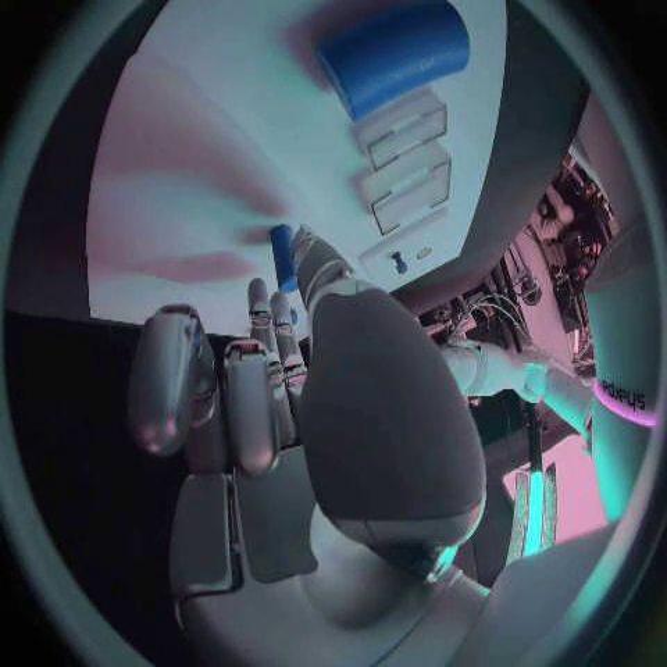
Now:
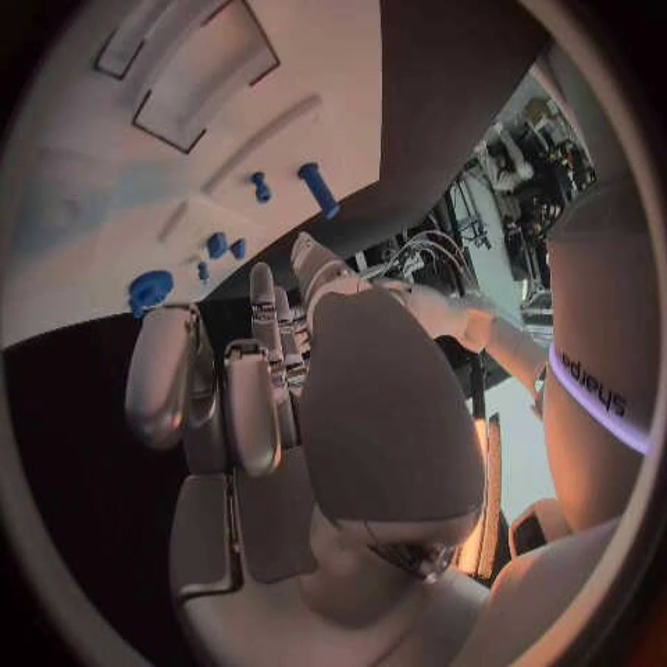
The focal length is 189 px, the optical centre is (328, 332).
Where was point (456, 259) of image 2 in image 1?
[513, 316]
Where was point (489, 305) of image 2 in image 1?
[545, 357]
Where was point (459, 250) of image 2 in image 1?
[515, 308]
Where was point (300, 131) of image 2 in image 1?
[430, 228]
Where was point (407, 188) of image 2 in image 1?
[475, 259]
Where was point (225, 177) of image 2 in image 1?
[379, 250]
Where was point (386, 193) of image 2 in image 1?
[460, 264]
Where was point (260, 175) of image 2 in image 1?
[398, 253]
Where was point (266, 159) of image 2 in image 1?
[406, 243]
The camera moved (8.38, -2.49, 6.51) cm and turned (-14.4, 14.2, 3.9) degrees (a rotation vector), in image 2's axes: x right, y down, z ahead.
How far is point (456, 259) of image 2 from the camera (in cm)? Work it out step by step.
In image 1: (513, 316)
Lens distortion: too large to triangulate
Depth by eye ~ 53.0 cm
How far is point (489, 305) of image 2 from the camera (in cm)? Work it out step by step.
In image 1: (545, 357)
Lens distortion: too large to triangulate
Depth by eye ~ 40.6 cm
